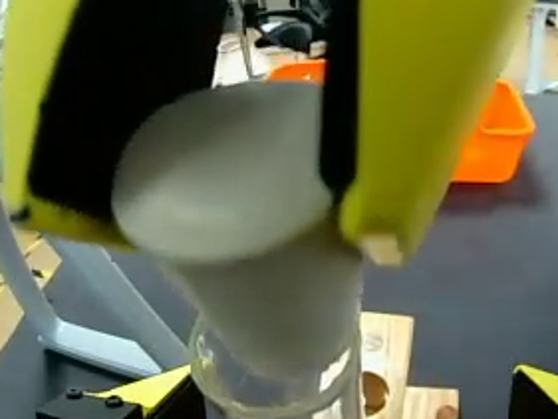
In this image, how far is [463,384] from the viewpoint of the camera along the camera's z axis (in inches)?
9.19

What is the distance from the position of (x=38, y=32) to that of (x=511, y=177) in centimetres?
43.1

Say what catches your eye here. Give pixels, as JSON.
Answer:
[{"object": "stopper", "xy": [219, 175]}]

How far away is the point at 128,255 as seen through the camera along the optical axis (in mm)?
407

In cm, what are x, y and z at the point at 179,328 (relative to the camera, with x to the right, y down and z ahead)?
(-8.1, 9.3, 32.1)

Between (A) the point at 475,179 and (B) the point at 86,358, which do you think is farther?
(A) the point at 475,179

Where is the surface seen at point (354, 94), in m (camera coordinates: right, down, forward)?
(0.012, -0.019, 0.068)

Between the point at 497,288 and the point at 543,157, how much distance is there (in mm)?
221

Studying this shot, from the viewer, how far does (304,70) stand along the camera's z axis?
0.511 metres

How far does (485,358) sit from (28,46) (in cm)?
29.0

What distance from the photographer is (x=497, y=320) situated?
0.870ft

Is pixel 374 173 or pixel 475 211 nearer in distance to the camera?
pixel 374 173

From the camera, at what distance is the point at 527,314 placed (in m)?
0.261

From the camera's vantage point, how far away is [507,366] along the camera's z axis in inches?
9.23

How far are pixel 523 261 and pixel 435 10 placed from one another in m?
0.303

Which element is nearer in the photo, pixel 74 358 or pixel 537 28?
pixel 74 358

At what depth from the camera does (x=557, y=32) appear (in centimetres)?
341.7

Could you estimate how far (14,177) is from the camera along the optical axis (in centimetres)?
8.1
